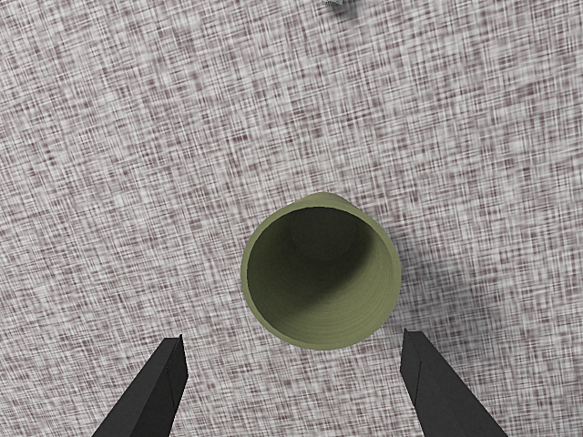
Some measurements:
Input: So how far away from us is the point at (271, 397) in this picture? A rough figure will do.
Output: About 284 mm.
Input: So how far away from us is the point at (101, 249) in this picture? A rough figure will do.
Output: About 271 mm.
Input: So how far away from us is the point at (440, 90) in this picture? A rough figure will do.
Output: About 223 mm.
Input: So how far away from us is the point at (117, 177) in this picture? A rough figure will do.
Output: About 257 mm.
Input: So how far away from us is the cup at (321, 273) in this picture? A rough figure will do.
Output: About 233 mm.
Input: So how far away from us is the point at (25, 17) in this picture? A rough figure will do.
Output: About 239 mm.
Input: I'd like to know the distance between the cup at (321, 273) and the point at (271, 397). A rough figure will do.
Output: About 121 mm.
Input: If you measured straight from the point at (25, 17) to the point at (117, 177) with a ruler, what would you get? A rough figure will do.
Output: About 116 mm.
